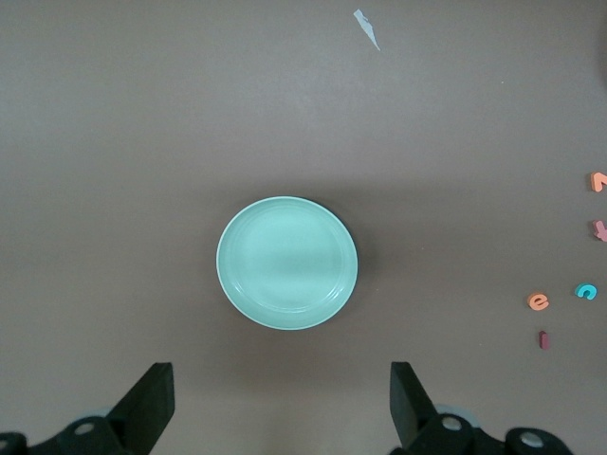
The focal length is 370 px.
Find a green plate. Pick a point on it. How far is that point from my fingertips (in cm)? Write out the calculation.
Where the fingertips would meet: at (283, 370), depth ≈ 16.4 cm
Green plate: at (287, 263), depth ≈ 53.0 cm
Forward = object depth − fingertip depth = 53.0 − 16.4 = 36.6 cm
Right of the fingertips ≈ -1.6 cm
Down from the fingertips ≈ -1.7 cm
Total distance = √(forward² + right² + down²) = √(36.6² + (-1.6)² + (-1.7)²) = 36.7 cm
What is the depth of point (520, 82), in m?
0.456
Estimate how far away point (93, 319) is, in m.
0.578
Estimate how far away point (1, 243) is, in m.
0.553
